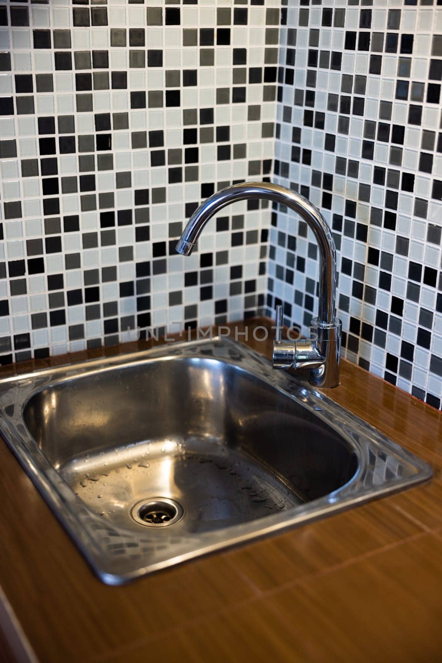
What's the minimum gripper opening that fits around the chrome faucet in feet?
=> 0.7 ft.
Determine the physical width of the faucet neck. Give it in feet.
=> 0.6 ft.
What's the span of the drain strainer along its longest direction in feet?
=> 0.2 ft.
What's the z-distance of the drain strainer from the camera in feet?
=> 5.0 ft.
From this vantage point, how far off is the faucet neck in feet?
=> 4.9 ft.
